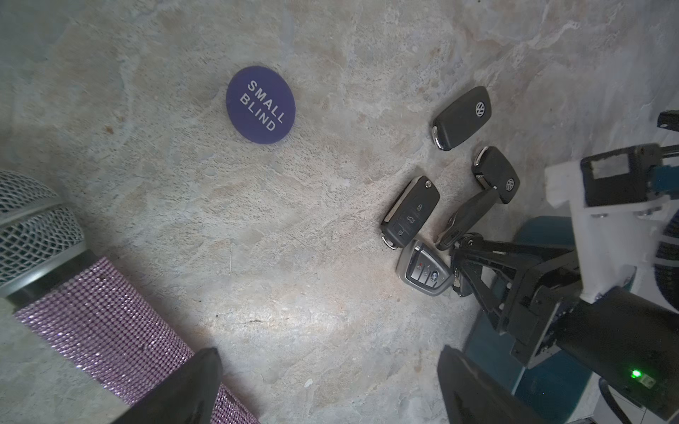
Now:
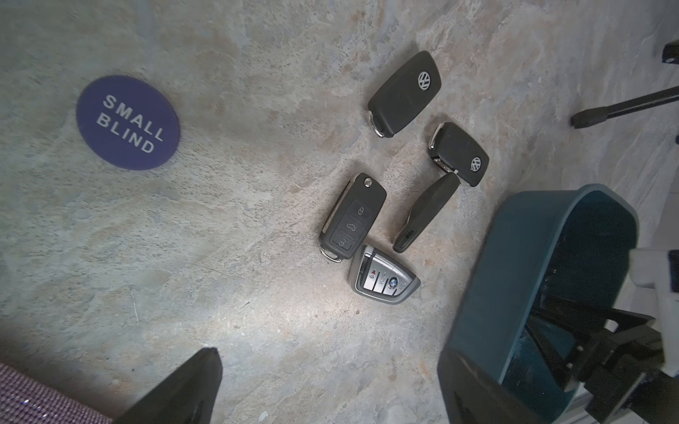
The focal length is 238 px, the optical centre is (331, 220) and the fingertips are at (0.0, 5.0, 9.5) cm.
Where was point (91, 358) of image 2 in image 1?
[188, 298]
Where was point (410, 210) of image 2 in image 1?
[453, 215]
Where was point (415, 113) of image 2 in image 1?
[470, 134]
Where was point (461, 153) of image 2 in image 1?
[500, 173]
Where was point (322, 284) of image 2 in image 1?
[375, 269]
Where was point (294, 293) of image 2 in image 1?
[352, 272]
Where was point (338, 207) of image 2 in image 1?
[401, 202]
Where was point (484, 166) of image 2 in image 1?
[516, 187]
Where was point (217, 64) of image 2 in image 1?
[329, 70]
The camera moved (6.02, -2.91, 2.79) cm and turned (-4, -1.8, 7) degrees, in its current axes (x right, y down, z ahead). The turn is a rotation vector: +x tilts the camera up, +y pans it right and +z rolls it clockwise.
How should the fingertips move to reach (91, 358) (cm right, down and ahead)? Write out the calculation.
In image 1: (188, 298)
Lens distortion: small
Without the rotation = (188, 298) rotated by (4, 1.8, -7) degrees = (210, 294)
Parallax in x = 210 - 91 = 119 px
Pixels from centre = 210 - 331 = -121 px
Depth = (focal length · move right - pixels from centre · move ahead) / parallax = (238 · 6.02 - (-121) · 2.79) / 119 = (1432.76 - (-337.59)) / 119 = 1770.35 / 119 = 14.9 cm
Right of the camera ≈ -15.1 cm
Down from the camera ≈ 8.1 cm
Offset = (right, down, depth) - fingertips = (-15.1, 8.1, 14.9) - (0.0, 5.0, 9.5) = (-15.1, 3.1, 5.4) cm
Between the fingers? no
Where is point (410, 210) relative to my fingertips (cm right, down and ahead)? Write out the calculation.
In image 1: (453, 215)
Lens distortion: small
Without the rotation = (453, 215) rotated by (4, 1.8, -7) degrees = (461, 182)
Parallax in x = 461 - 410 = 51 px
Pixels from centre = 461 - 331 = 130 px
Depth = (focal length · move right - pixels from centre · move ahead) / parallax = (238 · 6.02 - 130 · 2.79) / 51 = (1432.76 - 362.7) / 51 = 1070.06 / 51 = 21.0 cm
Right of the camera = (x - centre x) · depth / focal length = (410 - 331) · 21.0 / 238 = 7.0 cm
Down from the camera = (y - centre y) · depth / focal length = (210 - 220) · 21.0 / 238 = -0.9 cm
Offset = (right, down, depth) - fingertips = (7.0, -0.9, 21.0) - (0.0, 5.0, 9.5) = (7.0, -5.9, 11.5) cm
Between the fingers? no
